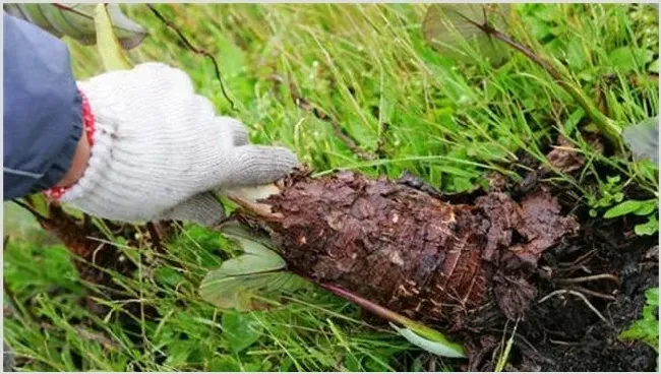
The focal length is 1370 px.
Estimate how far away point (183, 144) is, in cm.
108.2
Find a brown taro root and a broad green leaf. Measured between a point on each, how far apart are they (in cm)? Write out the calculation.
Brown taro root: at (415, 245), depth ≈ 113.2 cm
Broad green leaf: at (248, 278), depth ≈ 114.8 cm
Offset in the image plane ≈ 14.2 cm
Depth offset = 114.8 − 113.2 = 1.6 cm
Straight-line distance = √(offset in the image plane² + depth offset²) = √(14.2² + 1.6²) = 14.3 cm
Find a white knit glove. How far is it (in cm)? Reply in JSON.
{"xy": [165, 150], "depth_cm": 107.3}
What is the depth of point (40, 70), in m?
1.009
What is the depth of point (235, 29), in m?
1.521
